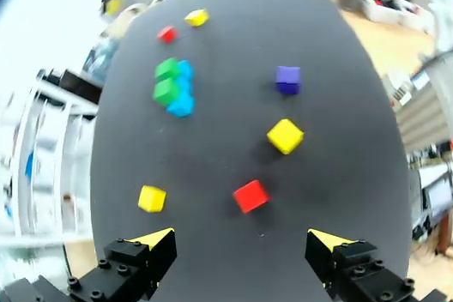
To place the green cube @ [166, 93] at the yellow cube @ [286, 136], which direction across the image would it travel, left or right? Right
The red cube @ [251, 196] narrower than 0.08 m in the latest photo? Yes
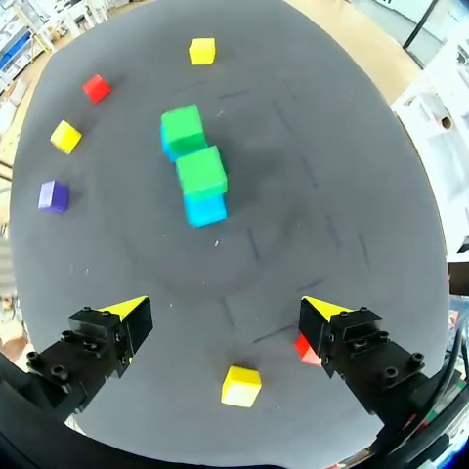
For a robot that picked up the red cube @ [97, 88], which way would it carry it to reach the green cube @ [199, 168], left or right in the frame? Right
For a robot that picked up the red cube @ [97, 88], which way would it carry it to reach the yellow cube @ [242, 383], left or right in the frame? Right
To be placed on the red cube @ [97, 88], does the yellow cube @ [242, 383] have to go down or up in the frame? Up
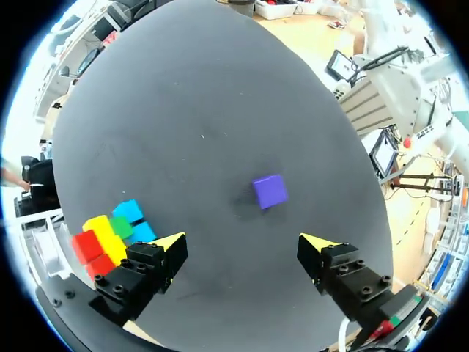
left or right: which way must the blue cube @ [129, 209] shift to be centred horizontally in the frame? Right
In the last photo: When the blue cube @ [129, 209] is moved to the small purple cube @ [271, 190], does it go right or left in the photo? Right
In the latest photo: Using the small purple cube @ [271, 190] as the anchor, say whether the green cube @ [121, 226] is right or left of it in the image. Left
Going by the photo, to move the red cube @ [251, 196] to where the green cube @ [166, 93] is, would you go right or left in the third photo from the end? Left
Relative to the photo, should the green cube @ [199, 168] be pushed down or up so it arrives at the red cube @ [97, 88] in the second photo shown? Up
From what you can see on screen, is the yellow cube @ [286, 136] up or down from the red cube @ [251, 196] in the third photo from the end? Up
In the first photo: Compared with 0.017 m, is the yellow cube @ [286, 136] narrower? No
